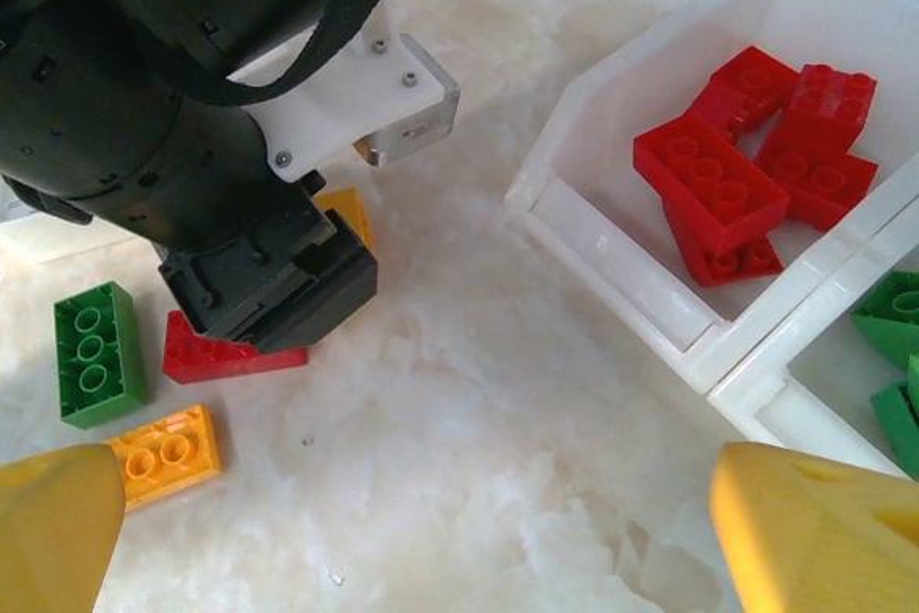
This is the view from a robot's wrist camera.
Operator: After the wrist spins the camera 180 degrees about its viewing axis, where does the green brick at column 101, row 375 appear, left or right?
(1) left
(2) right
Robot: 2
Operator: To tow the green brick at column 101, row 375 further from the centre of the photo, which side of it should the rope be tied to, right or left?
(1) right
(2) left
Robot: 2
